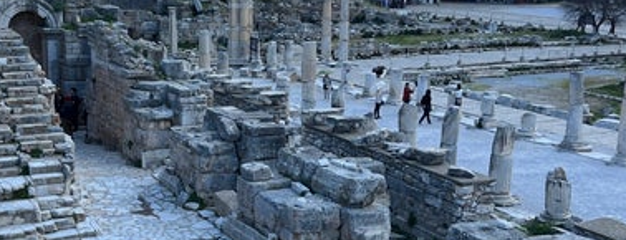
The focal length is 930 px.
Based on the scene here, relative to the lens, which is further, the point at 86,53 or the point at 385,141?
the point at 86,53

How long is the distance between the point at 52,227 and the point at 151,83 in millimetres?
5897

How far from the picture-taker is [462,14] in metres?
58.8

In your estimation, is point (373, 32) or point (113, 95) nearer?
point (113, 95)

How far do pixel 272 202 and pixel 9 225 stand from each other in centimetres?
345

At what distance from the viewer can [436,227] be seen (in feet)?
42.3

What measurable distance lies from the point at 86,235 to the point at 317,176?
3179mm

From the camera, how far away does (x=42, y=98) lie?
14510mm

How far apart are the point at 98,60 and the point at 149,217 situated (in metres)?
6.60

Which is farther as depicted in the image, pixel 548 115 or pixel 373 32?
pixel 373 32

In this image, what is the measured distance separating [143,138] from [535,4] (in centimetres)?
5579

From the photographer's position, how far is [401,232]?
43.9 feet

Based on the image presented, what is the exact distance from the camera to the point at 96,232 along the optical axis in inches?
488

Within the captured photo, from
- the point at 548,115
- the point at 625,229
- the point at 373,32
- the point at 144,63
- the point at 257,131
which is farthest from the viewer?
the point at 373,32

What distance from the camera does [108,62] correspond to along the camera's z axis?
61.3ft

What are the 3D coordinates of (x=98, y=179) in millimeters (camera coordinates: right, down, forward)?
(-3681, 1023, 15793)

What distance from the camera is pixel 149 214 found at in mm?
13798

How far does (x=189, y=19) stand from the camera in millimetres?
35880

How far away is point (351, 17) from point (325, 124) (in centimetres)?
3810

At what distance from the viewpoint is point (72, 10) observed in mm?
20339

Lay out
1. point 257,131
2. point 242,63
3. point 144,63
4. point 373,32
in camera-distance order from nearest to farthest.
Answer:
point 257,131, point 144,63, point 242,63, point 373,32

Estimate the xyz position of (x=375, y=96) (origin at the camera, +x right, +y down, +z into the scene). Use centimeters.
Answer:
(176, -66, 2686)

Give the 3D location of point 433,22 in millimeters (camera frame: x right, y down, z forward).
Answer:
(6594, -5392, 52338)
